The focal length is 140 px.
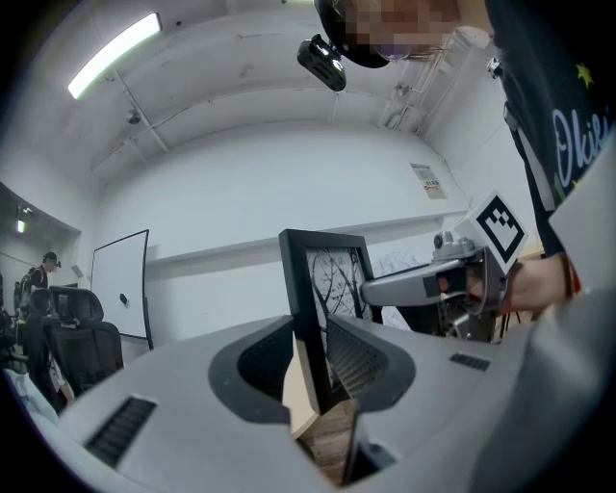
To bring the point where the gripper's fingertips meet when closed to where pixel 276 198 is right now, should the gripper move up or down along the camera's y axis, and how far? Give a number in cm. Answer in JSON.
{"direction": "up", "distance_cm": 43.7}

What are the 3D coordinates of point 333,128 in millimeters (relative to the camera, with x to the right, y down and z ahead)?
(311, -1403, 1436)

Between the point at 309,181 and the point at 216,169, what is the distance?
2.977 feet

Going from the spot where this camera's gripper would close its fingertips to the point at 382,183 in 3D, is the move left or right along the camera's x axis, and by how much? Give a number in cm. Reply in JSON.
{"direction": "right", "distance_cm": 73.1}

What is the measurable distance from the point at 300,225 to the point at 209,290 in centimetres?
93.7

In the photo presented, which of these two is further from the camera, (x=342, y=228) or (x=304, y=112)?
(x=304, y=112)

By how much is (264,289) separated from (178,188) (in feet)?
4.25

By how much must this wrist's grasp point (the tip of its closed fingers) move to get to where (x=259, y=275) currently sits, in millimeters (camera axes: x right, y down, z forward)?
(-393, 187, 1005)

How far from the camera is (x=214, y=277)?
1.08 meters

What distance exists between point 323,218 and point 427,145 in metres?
2.29

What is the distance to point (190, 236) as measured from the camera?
100.0 centimetres

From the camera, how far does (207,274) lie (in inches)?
42.56

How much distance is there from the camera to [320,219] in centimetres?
111.5

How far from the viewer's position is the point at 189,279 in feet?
3.47

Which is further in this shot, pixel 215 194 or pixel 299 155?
pixel 299 155

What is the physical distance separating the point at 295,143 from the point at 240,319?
5.624ft

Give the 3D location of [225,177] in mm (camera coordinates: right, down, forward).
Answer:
(-744, -623, 1146)

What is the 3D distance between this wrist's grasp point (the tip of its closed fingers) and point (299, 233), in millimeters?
67

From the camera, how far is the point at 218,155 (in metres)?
1.20

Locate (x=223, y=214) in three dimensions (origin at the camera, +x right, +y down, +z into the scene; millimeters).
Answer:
(-677, -257, 1065)

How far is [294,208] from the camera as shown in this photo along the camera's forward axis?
44.14 inches

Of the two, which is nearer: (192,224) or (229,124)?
(192,224)

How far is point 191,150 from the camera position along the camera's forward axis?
1.19 meters

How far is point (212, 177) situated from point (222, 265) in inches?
32.38

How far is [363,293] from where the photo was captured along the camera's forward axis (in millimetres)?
137
